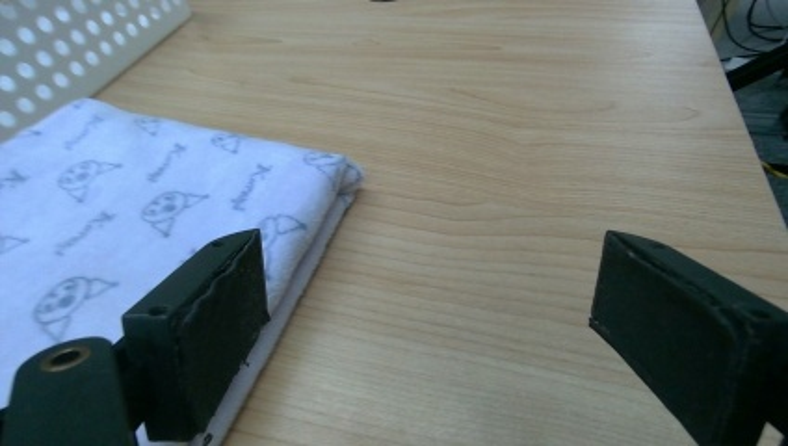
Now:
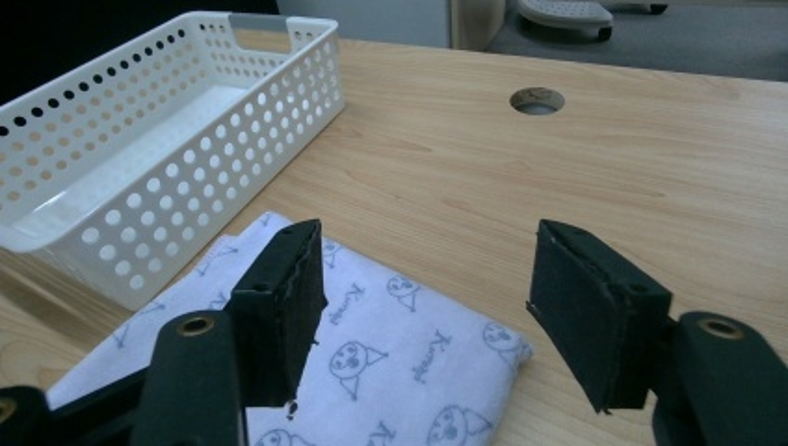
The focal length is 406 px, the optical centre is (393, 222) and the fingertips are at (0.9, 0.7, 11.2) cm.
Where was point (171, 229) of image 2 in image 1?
out of view
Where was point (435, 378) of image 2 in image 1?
[254, 203]
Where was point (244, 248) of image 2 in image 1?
[50, 131]
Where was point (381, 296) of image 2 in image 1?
[204, 148]
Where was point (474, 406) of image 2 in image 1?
[287, 211]
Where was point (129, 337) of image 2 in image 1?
out of view
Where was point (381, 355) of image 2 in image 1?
[201, 198]
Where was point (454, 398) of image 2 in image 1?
[269, 211]
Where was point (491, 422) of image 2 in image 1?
[305, 224]
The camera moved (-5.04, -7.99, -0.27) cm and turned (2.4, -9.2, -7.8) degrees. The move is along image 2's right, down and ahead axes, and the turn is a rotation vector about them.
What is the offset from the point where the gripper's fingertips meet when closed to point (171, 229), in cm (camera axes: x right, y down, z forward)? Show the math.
Match in image 1: out of view, so can't triangulate
Estimated depth ≈ 26.8 cm
Right of the camera = (x - centre x) * depth / focal length = (171 - 393) * 26.8 / 406 = -14.7 cm
Down from the camera = (y - centre y) * depth / focal length = (229 - 222) * 26.8 / 406 = 0.5 cm
From the fingertips = (right, down, depth) - fingertips = (-14.7, 0.5, 26.8) - (0.9, 0.7, 11.2) = (-15.6, -0.2, 15.6) cm
Is that point where the fingertips would close? no
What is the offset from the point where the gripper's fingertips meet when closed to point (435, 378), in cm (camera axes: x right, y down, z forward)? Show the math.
Match in image 1: (254, 203)
Lens distortion: small
With the camera's turn undone = (254, 203) rotated by (-2.4, 9.2, 7.8) degrees = (326, 207)
Parallax in y = 207 - 378 = -171 px
Pixels from centre = 207 - 222 = -15 px
Depth = (focal length * move down - pixels from centre * move ahead) / parallax = (406 * (-7.99) - (-15) * (-0.27)) / (-171) = (-3243.94 - 4.05) / (-171) = -3247.99 / (-171) = 19.0 cm
Right of the camera = (x - centre x) * depth / focal length = (435 - 393) * 19.0 / 406 = 2.0 cm
Down from the camera = (y - centre y) * depth / focal length = (378 - 222) * 19.0 / 406 = 7.3 cm
From the fingertips = (right, down, depth) - fingertips = (2.0, 7.3, 19.0) - (0.9, 0.7, 11.2) = (1.1, 6.6, 7.8) cm
Is that point where the fingertips would close? no
